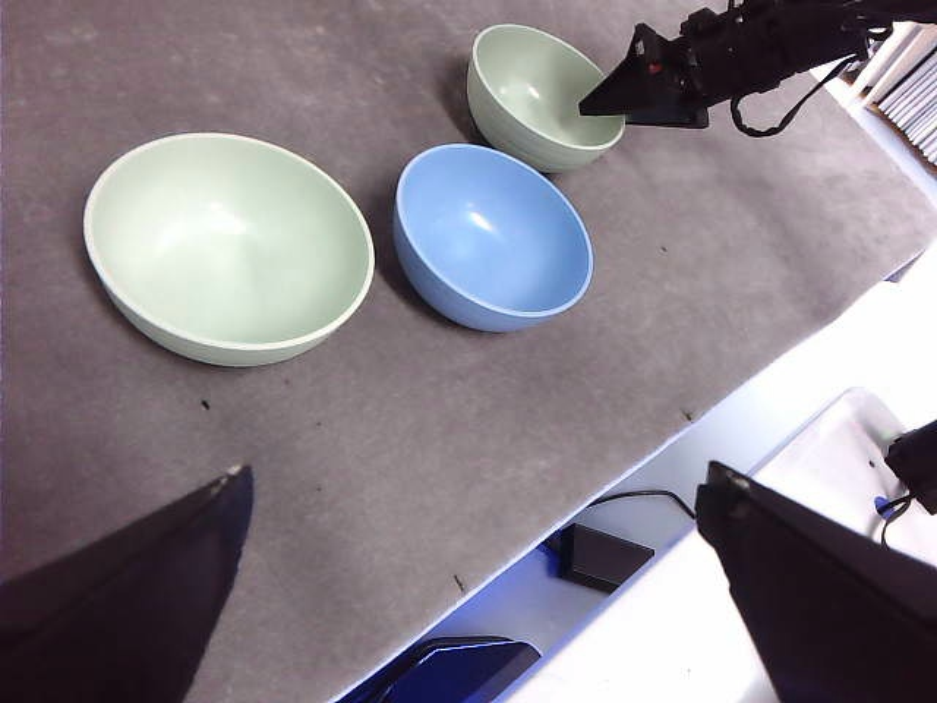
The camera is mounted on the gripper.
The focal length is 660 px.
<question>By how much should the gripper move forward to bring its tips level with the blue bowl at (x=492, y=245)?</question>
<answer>About 36.5 centimeters.</answer>
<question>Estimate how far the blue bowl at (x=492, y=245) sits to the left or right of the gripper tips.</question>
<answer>It comes to 1.0 centimeters right.</answer>
